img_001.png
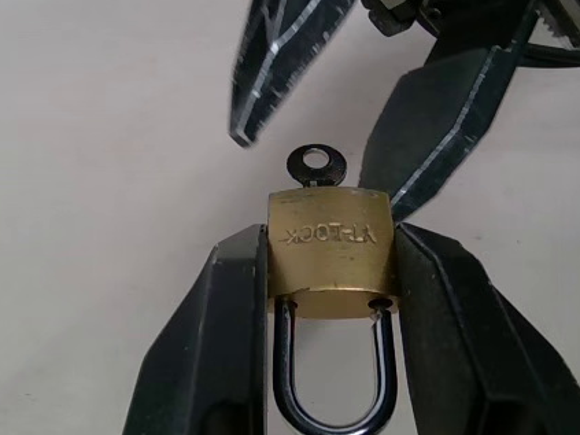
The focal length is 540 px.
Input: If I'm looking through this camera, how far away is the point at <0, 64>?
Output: about 27.4 centimeters
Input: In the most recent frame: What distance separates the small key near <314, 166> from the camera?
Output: about 11.8 centimeters
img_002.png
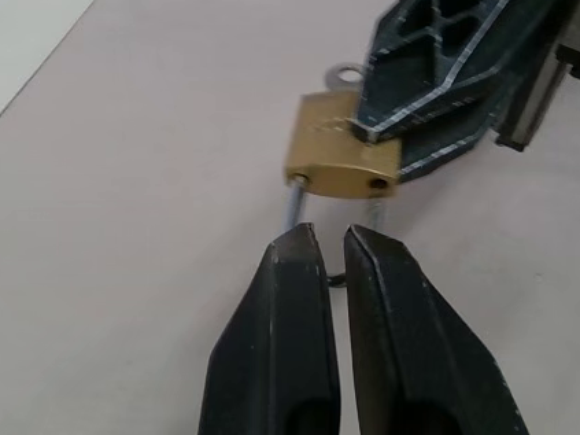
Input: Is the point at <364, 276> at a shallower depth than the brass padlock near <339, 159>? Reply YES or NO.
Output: YES
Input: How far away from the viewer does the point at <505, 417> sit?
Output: about 6.2 centimeters
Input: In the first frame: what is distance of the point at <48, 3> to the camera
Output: about 30.8 centimeters
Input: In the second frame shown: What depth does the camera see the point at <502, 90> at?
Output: about 11.1 centimeters
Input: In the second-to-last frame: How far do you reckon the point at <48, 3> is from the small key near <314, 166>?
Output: about 26.5 centimeters
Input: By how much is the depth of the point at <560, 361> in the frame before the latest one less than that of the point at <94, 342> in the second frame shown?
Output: 12.4 centimeters
